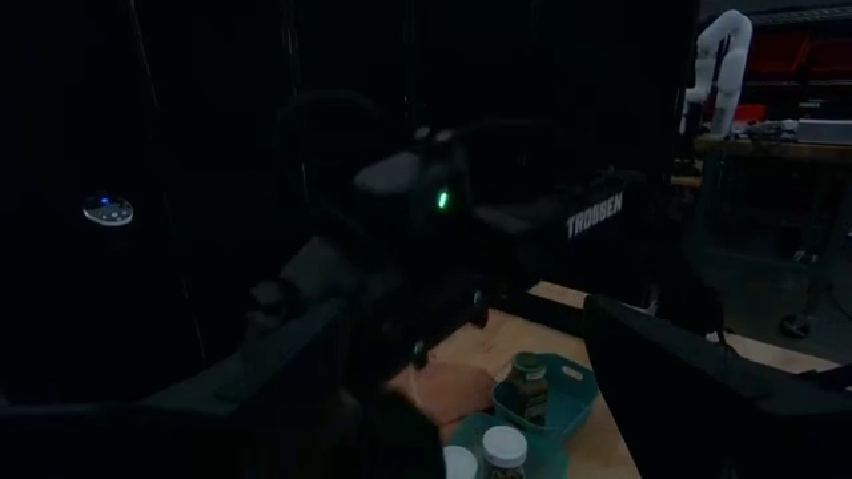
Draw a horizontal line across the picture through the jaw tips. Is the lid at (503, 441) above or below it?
The lid at (503, 441) appears below the jaw tips in the picture.
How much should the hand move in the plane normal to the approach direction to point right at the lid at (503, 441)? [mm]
Move 66 millimeters right and 287 millimeters down.
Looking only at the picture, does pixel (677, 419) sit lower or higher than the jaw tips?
In the picture, pixel (677, 419) appears lower than the jaw tips.
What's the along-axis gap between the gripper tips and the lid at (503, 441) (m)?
0.250 meters forward.
